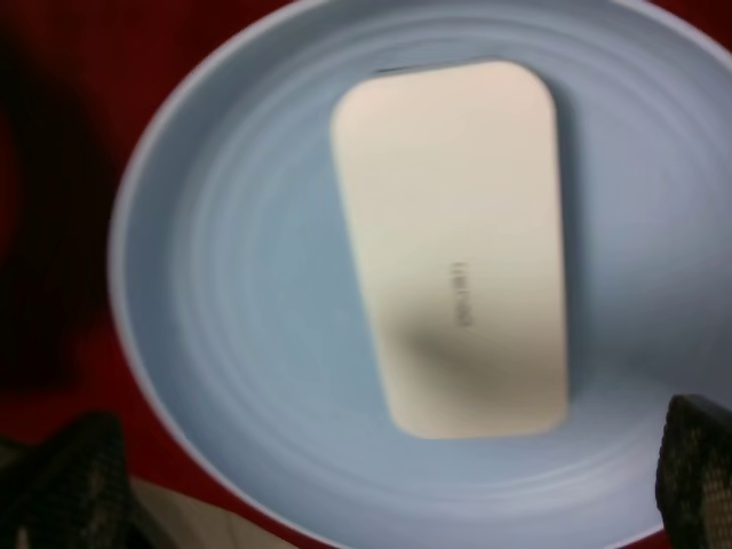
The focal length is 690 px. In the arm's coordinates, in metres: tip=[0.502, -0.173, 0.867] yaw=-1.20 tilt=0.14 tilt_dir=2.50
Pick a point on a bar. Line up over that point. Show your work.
Bar: at (456, 247)
Where the gripper would land: (405, 230)
Gap right in the image ≈ 0.015 m
Gap up in the image ≈ -0.005 m
Image right, in the arm's axes = (cos(yaw), sin(yaw)) = (cos(-1.20), sin(-1.20)) = (0.362, -0.932)
Image up, in the arm's axes = (-sin(yaw), cos(yaw)) = (0.932, 0.362)
Move = gap right × image right + gap up × image up = 0.015 × (0.362, -0.932) + (-0.005) × (0.932, 0.362) = (0.001, -0.016) m
Goal = tip + move = (0.502, -0.173) + (0.001, -0.016) = (0.503, -0.189) m
Distance to move = √(0.001² + (-0.016)²) = 0.016 m
Lined up before moving (within 0.02 m)? 0.016 < 0.02, so yes
